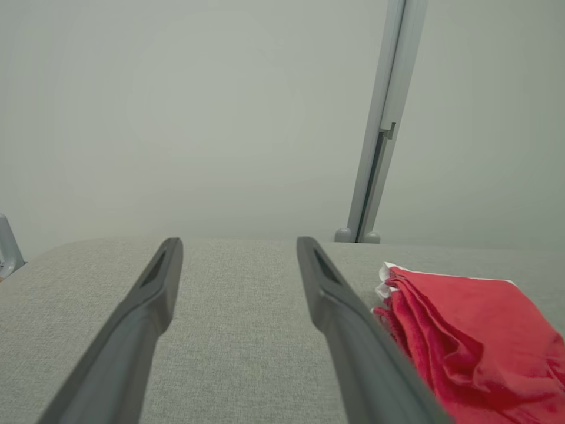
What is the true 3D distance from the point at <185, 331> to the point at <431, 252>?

About 36.3 cm

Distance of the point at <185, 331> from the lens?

About 25.5 cm

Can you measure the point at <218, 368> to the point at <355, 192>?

About 59.8 cm

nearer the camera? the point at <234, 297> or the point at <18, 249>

The point at <234, 297>

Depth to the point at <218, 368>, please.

About 22.3 cm

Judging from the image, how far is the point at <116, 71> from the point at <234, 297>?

About 59.0 cm

